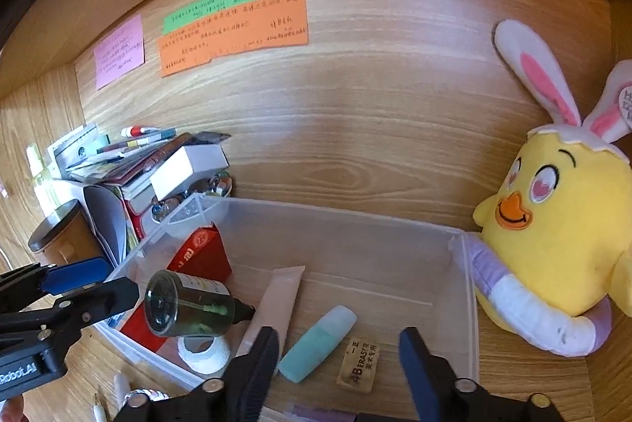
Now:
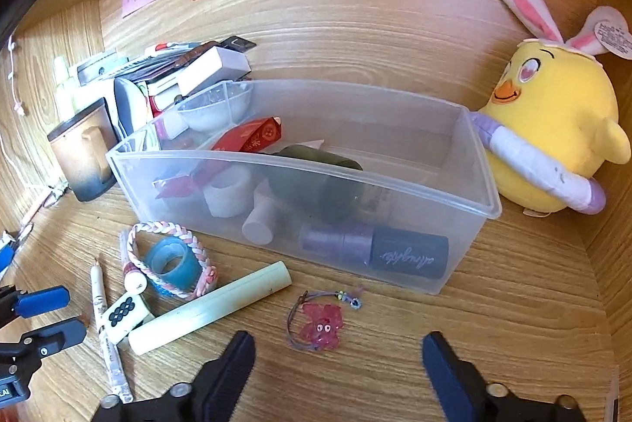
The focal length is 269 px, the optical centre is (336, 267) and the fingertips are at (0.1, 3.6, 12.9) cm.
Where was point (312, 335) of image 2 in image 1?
out of view
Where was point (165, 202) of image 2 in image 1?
[147, 355]
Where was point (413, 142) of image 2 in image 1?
[403, 267]
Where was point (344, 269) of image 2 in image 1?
out of view
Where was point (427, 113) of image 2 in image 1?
[420, 240]
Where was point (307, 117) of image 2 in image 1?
[286, 243]
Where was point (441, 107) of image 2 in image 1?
[435, 233]
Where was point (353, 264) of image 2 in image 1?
out of view
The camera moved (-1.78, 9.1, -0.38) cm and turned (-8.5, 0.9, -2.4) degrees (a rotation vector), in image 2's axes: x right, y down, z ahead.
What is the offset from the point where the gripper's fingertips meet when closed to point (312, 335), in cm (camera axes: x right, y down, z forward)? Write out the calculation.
Same point in image 1: out of view, so can't triangulate
Depth by eye ≈ 13.7 cm
Right of the camera = (x - centre x) · depth / focal length = (312 - 336) · 13.7 / 269 = -1.2 cm
Down from the camera = (y - centre y) · depth / focal length = (335 - 267) · 13.7 / 269 = 3.5 cm
From the fingertips = (right, down, depth) - fingertips = (-1.2, 3.5, 13.7) - (0.1, 3.6, 12.9) = (-1.3, -0.1, 0.8) cm
Between the fingers? maybe
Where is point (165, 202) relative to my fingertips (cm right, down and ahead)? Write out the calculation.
Same point in image 1: (147, 355)
Lens distortion: too large to triangulate
Depth by eye ≈ 16.7 cm
Right of the camera ≈ -12.8 cm
Down from the camera ≈ -4.9 cm
From the fingertips = (right, down, depth) - fingertips = (-12.8, -4.9, 16.7) - (0.1, 3.6, 12.9) = (-12.9, -8.5, 3.8) cm
Between the fingers? no
